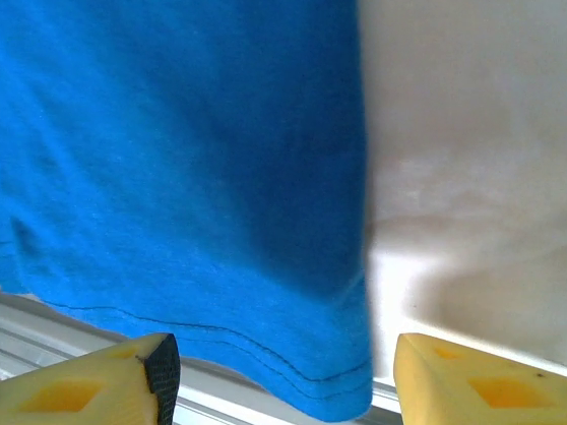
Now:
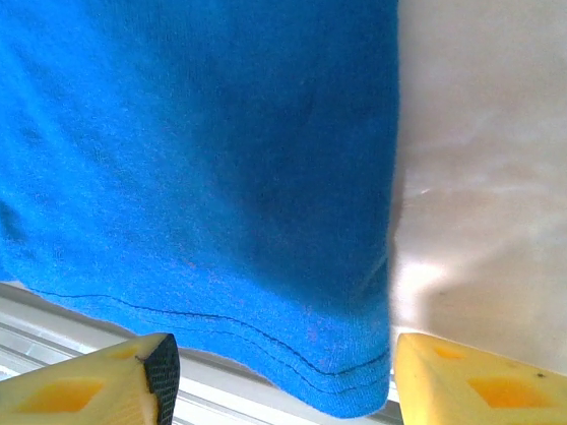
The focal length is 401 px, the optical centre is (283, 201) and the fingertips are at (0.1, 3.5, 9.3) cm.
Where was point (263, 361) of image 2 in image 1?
[257, 369]
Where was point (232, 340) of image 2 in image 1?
[228, 349]
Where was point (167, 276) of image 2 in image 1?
[168, 289]
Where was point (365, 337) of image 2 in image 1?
[346, 347]
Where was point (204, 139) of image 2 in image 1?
[200, 168]
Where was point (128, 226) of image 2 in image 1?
[133, 244]
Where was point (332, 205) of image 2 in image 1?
[312, 228]
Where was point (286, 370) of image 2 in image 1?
[277, 377]
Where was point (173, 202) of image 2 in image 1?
[173, 223]
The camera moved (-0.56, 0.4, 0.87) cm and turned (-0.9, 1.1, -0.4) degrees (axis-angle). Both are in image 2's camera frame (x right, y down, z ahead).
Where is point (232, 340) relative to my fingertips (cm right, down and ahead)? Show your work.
In image 1: (228, 349)
Lens distortion: small, but the parallax is too slight for a reliable depth
Depth by eye ≈ 11.4 cm
Right of the camera = (x - centre x) * depth / focal length = (232 - 283) * 11.4 / 401 = -1.4 cm
Down from the camera = (y - centre y) * depth / focal length = (340 - 201) * 11.4 / 401 = 4.0 cm
Offset = (right, down, depth) - fingertips = (-1.4, 4.0, 11.4) - (0.1, 3.5, 9.3) = (-1.5, 0.5, 2.1) cm
Is that point where the fingertips would close? no
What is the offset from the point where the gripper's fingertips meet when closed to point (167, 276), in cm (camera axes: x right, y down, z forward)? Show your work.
In image 1: (168, 289)
Lens distortion: small
Without the rotation = (168, 289) rotated by (0.9, -1.1, 0.4) degrees = (159, 282)
Parallax in x = 159 - 167 = -8 px, too small to triangulate
Depth by eye ≈ 11.2 cm
Right of the camera = (x - centre x) * depth / focal length = (167 - 283) * 11.2 / 401 = -3.2 cm
Down from the camera = (y - centre y) * depth / focal length = (276 - 201) * 11.2 / 401 = 2.1 cm
Offset = (right, down, depth) - fingertips = (-3.2, 2.1, 11.2) - (0.1, 3.5, 9.3) = (-3.3, -1.4, 1.9) cm
Is that point where the fingertips would close? no
